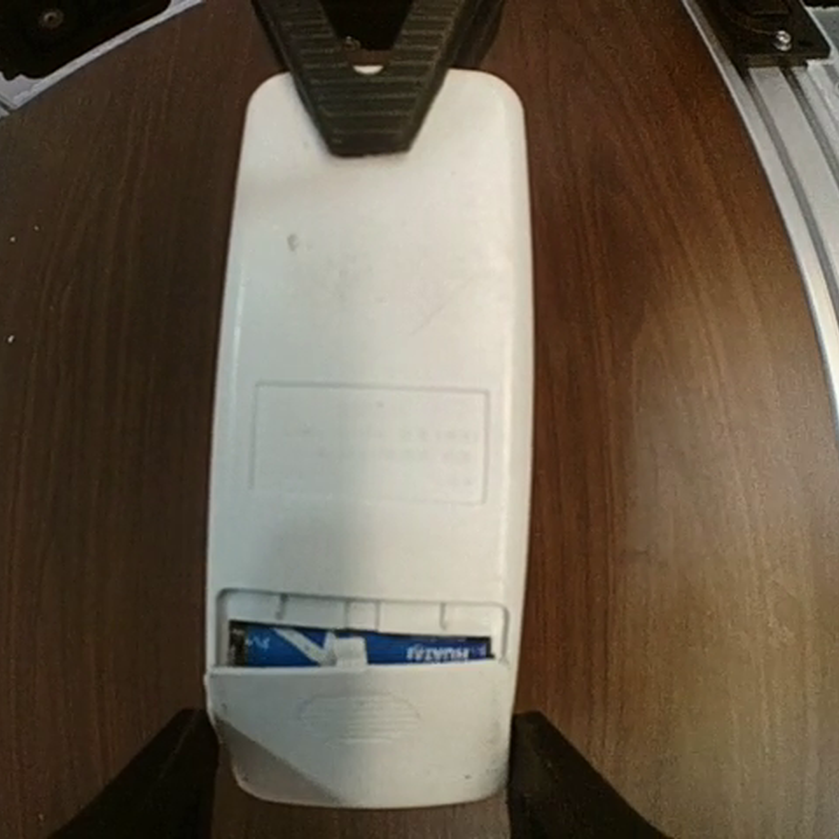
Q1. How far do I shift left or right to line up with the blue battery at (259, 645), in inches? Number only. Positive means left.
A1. 0.7

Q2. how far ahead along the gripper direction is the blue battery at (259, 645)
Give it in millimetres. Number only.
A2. 7

